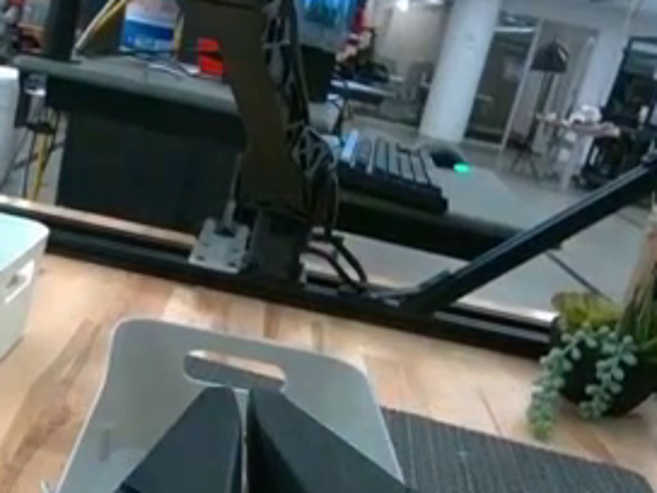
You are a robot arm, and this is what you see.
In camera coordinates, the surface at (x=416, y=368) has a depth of 71 cm.
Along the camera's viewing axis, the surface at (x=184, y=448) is 8 cm out.
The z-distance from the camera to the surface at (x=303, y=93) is 73 cm.
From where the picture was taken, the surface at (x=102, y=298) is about 67 cm away.
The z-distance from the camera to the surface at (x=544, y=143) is 404 cm.
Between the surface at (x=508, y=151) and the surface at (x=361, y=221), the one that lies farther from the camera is the surface at (x=508, y=151).
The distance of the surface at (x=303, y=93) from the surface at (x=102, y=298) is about 26 cm.
